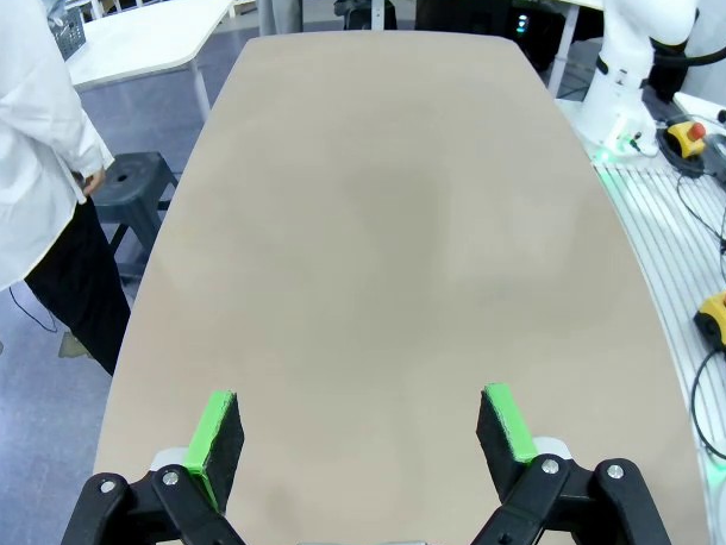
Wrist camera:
Input: Given the point at [145, 189] and the point at [156, 86], return the one farther from the camera.
a: the point at [156, 86]
b: the point at [145, 189]
Output: a
Input: Which of the point at [294, 51] and the point at [148, 150] is the camera farther from?
a: the point at [294, 51]
b: the point at [148, 150]
Output: b
Input: Checking: how far is the point at [181, 377] from my camera right now?
a: 385 millimeters
b: 794 millimeters
Output: a
Input: Is the separation between the point at [456, 185] and the camera under 300 millimeters?
a: Yes
b: No
Output: b
Input: how far between the point at [148, 150] and the point at [456, 185]
a: 2057 millimeters
b: 3814 millimeters
Output: a
Input: Next, the distance between the point at [156, 86] and the point at [145, 189].
a: 1737 millimeters
b: 2800 millimeters
Output: a
